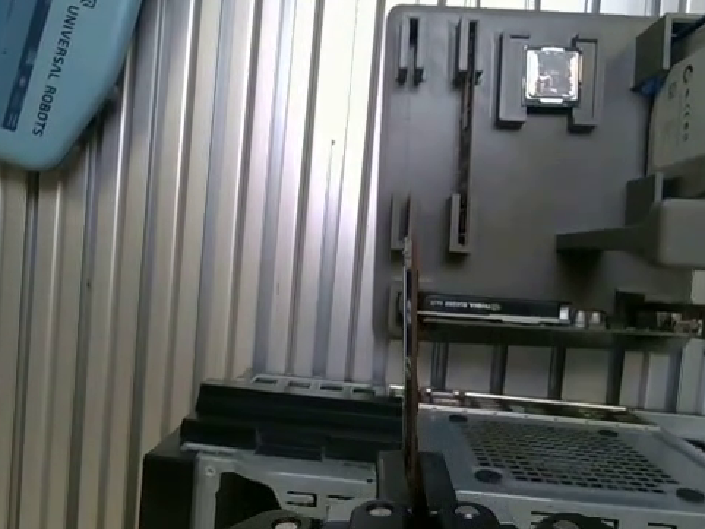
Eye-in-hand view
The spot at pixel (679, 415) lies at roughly 37 cm from the camera.
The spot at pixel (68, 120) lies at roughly 34 cm from the camera.
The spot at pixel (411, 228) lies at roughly 36 cm from the camera.
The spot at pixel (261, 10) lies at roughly 38 cm from the camera.
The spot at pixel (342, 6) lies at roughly 38 cm from the camera.
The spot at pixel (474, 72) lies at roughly 36 cm from the camera.
